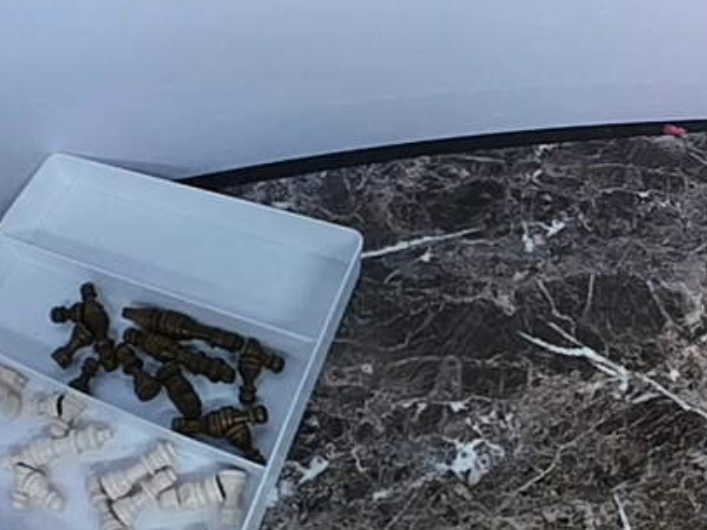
How far apart, point to point, are point column 593, row 98 and the white tray at pixel column 198, row 198? I need it in cm. Number only.
34.8
Find out if the white tray at pixel column 198, row 198 is farther than 60cm from the camera
Reply YES or NO.
NO
Tell me how far into the scene point column 593, row 98 sits, measured from the camera. I need it in cm. Number only.
49.3
Checking: how far is point column 280, row 284 from my camera right now? I need it in cm. Number only.
39.7
Not the pixel distance, the real one: how far is point column 280, row 284 from point column 44, row 228? I need it in cm. Number only.
20.6
